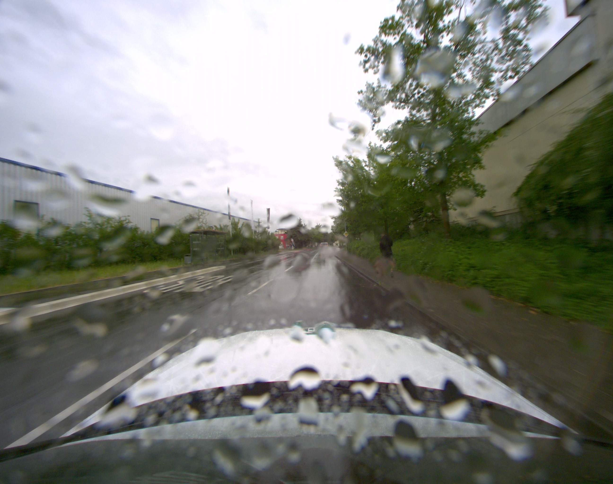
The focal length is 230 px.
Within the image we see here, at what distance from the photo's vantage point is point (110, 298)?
723 cm

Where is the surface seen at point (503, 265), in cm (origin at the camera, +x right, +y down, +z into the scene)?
(461, 59, 548)

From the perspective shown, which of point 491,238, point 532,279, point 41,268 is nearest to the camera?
point 532,279

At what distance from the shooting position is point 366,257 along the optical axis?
19.3 meters

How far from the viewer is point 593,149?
326 cm

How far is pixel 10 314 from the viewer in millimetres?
5099

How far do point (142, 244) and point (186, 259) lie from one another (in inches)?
139

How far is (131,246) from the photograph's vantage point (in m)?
14.1

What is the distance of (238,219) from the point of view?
97.3 feet

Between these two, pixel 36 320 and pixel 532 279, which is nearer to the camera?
pixel 532 279

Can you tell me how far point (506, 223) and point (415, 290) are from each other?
773cm

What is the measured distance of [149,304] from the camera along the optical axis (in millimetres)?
14823

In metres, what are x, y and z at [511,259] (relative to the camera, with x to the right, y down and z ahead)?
(5.49, 0.52, 6.28)

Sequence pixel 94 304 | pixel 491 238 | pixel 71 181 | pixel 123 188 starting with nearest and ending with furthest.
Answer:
pixel 94 304, pixel 491 238, pixel 71 181, pixel 123 188

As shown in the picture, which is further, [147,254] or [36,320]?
[147,254]

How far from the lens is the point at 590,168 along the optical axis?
3.71 m

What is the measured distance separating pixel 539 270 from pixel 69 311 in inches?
452

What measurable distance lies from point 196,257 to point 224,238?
5807mm

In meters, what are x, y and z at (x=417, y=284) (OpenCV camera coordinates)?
(3.34, 1.34, 7.18)

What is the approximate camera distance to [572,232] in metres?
6.69

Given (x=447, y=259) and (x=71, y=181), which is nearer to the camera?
(x=447, y=259)

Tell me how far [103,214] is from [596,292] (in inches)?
752

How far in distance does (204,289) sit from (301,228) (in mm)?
60020
